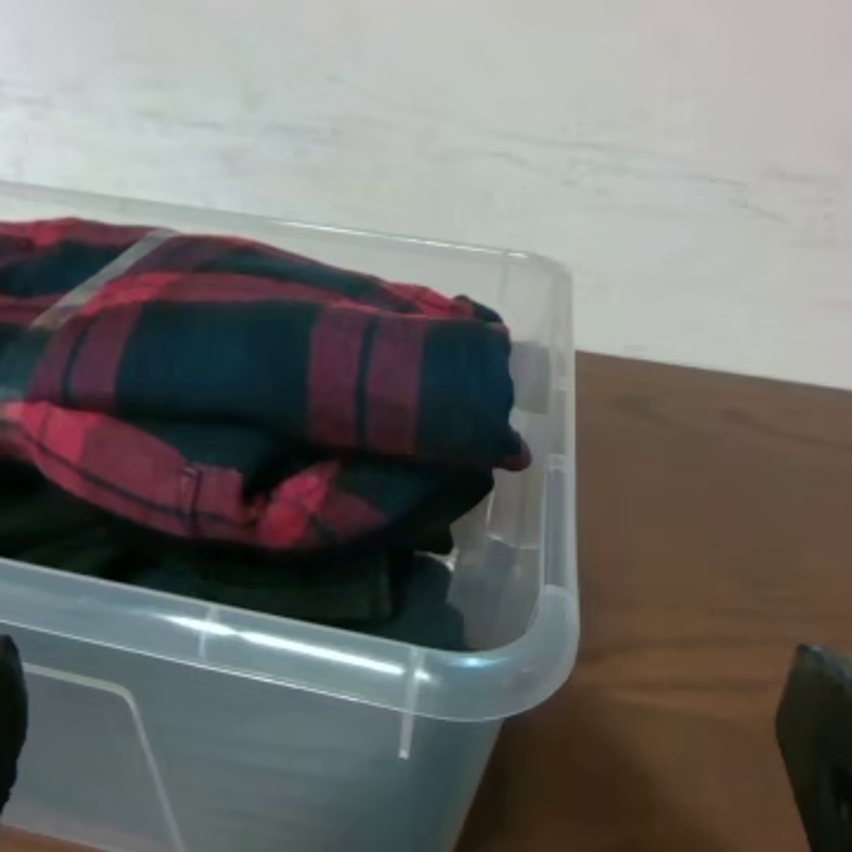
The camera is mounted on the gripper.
Q1. The plaid shirt at (121, 358) right of the gripper?
1. No 2. Yes
A1. 1

Q2. Tell me how much farther the gripper must advance to line up with the plaid shirt at (121, 358).
1. 0.269 meters 2. 0.125 meters 3. 0.058 meters
A2. 2

